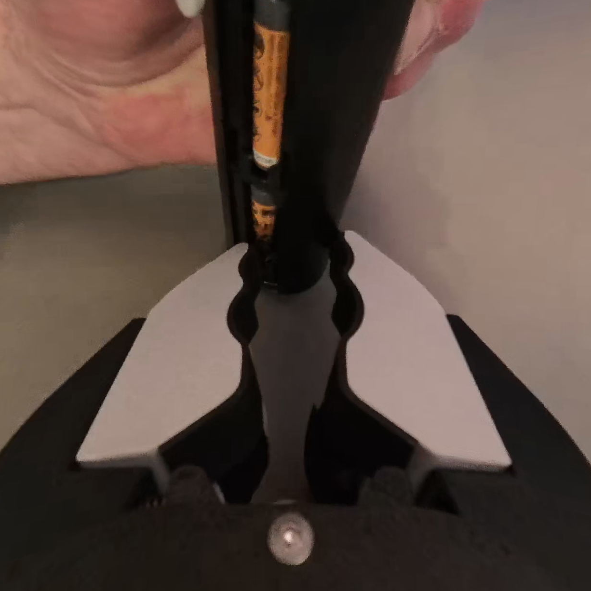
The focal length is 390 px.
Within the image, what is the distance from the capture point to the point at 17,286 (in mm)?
192

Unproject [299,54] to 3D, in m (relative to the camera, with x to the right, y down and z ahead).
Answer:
(0.001, -0.046, 0.070)

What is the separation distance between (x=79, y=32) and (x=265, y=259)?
8.7 centimetres

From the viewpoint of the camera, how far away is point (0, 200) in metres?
0.213

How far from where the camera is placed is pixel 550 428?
7.0 centimetres

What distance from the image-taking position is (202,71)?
12.2 centimetres

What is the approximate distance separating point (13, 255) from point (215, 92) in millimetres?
167

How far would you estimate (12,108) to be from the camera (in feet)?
0.520

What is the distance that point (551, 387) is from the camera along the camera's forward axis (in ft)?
0.455

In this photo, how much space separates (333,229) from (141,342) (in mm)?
69

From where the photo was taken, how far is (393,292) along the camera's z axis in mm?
101

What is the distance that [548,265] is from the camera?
148 mm

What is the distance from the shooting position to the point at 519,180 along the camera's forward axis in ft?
0.519

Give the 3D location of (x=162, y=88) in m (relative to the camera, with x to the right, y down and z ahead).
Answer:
(-0.046, -0.072, 0.127)

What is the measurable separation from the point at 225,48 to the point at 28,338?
0.168 metres

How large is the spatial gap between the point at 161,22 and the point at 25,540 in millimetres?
118

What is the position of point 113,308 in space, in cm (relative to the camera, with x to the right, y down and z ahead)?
(-8.4, 0.4, 17.9)
